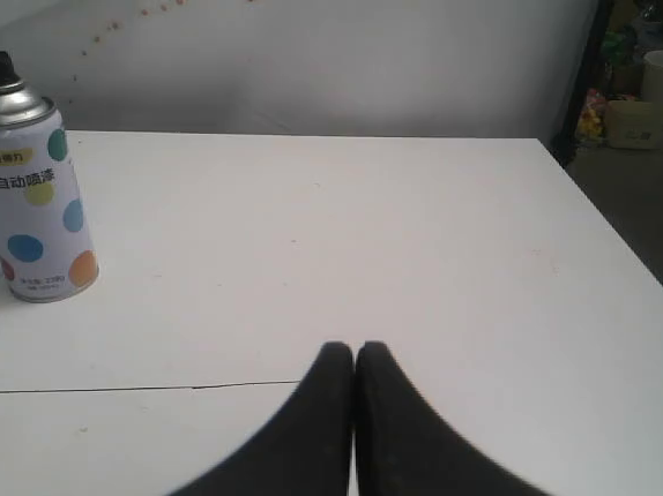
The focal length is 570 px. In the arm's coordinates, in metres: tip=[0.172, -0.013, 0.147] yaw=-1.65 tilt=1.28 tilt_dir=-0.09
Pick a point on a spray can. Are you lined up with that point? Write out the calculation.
Spray can: pixel (32, 196)
Spot straight below the gripper: below the picture
Offset right in the picture ≈ -0.191 m
Offset up in the picture ≈ 0.236 m
Picture right, in the arm's axes = (cos(yaw), sin(yaw)) = (cos(-1.65), sin(-1.65)) = (-0.079, -0.997)
Picture up, in the arm's axes = (-sin(yaw), cos(yaw)) = (0.997, -0.079)
Move = offset right · picture right + offset up · picture up = -0.191 · (-0.079, -0.997) + 0.236 · (0.997, -0.079) = (0.250, 0.172) m
New position = tip + move = (0.172, -0.013) + (0.250, 0.172) = (0.422, 0.159) m
Length of the move = √(0.250² + 0.172²) = 0.303 m
Lined up (within 0.02 m)? 0.303 ≥ 0.02, so no
